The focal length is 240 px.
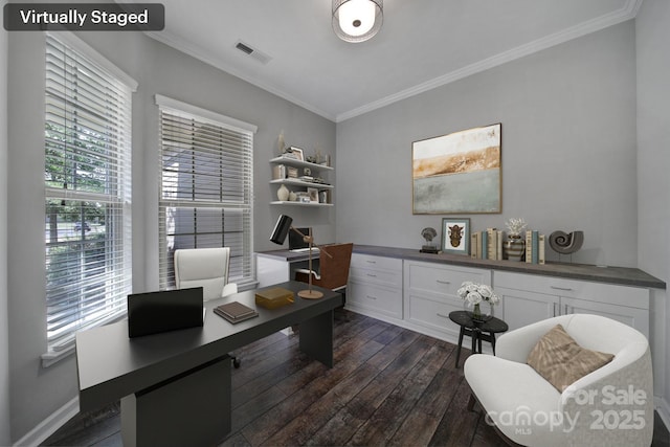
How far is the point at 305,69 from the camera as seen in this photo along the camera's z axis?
2.90 meters

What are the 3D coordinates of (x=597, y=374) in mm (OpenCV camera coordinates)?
(1097, 631, 996)

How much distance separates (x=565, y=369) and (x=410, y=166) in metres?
2.67

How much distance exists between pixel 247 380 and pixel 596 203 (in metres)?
3.46

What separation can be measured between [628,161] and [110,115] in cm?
439

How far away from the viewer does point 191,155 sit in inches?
102

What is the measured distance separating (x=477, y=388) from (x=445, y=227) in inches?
80.5

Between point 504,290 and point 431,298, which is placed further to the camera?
point 431,298

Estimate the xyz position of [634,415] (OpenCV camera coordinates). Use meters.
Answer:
(1.21, 0.78, 0.96)

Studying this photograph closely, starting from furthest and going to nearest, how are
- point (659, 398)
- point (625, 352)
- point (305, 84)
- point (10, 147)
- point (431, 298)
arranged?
point (305, 84) → point (431, 298) → point (659, 398) → point (10, 147) → point (625, 352)

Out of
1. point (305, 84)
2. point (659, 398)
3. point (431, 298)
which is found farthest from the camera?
point (305, 84)

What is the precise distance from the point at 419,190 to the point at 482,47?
164 centimetres

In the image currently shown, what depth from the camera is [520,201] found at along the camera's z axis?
8.45 ft

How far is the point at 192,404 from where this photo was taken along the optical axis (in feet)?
4.06

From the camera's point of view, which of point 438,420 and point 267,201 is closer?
point 438,420

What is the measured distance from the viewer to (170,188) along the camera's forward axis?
2439mm

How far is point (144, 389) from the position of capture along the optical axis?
3.66 ft

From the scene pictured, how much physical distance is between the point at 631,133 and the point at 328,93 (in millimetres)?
3209

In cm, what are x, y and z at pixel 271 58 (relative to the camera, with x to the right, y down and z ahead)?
(-72, -187, 269)

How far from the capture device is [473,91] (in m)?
2.85

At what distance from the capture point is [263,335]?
139 centimetres

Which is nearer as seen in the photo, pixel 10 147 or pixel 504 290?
pixel 10 147

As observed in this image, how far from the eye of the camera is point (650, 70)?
180cm
